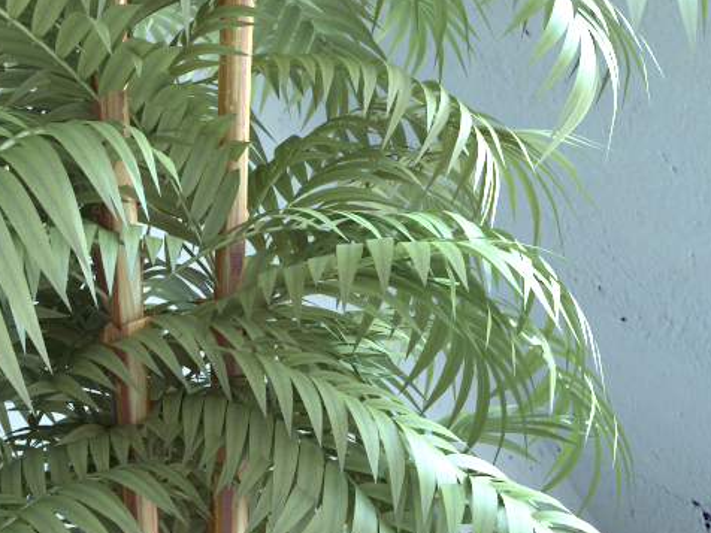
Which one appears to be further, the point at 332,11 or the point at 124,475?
the point at 332,11

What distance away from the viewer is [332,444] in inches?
34.2

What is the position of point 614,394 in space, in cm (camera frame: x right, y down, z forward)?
(47, 23, 248)

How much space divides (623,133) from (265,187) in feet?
3.36

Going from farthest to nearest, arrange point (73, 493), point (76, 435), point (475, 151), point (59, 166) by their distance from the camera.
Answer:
point (475, 151) > point (76, 435) > point (73, 493) > point (59, 166)

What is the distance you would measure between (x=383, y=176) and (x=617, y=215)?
1066 millimetres

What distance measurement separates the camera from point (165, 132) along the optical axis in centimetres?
93

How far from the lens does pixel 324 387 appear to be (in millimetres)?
860

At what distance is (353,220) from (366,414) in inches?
7.2

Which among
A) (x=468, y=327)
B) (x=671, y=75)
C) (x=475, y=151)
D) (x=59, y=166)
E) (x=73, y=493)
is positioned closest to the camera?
(x=59, y=166)

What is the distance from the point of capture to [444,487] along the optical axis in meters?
0.82

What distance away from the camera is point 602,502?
2793 mm

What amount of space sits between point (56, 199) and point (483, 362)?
421 mm

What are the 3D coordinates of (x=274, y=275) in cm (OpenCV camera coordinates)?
(-5, 1, 88)

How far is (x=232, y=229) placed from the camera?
3.08 ft

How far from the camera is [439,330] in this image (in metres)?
1.07

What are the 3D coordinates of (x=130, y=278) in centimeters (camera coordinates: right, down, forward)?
(-16, 1, 92)

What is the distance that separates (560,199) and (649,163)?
215 millimetres

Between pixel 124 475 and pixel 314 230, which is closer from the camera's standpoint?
pixel 124 475

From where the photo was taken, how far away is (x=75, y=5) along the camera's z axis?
851 millimetres

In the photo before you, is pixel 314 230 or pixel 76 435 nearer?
pixel 76 435

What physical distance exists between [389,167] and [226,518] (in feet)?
1.04

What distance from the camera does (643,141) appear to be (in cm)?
197
